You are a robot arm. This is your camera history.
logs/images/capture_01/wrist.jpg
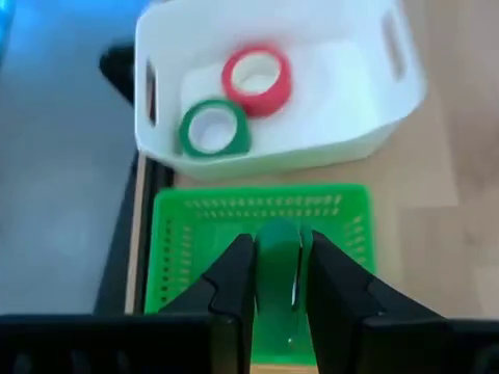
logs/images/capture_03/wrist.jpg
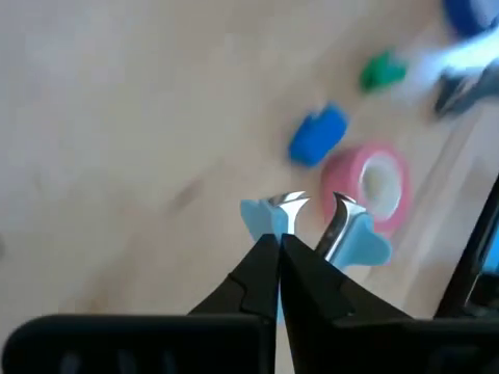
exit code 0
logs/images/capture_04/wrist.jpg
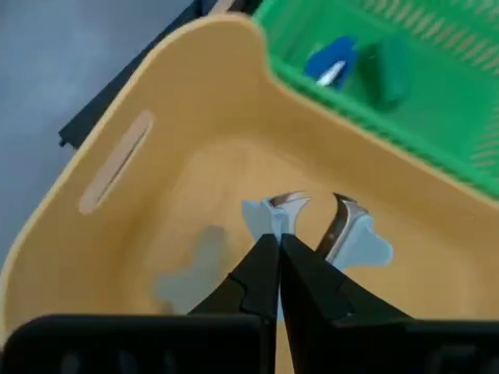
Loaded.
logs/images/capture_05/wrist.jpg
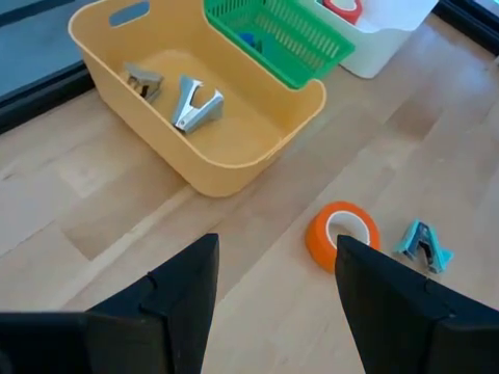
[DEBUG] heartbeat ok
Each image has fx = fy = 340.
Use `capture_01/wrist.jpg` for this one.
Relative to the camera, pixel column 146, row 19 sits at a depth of 0.269 m.
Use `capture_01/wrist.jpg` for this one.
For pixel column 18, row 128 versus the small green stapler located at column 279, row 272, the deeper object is pixel column 18, row 128.
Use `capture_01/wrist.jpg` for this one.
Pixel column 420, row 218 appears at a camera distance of 0.263 m.
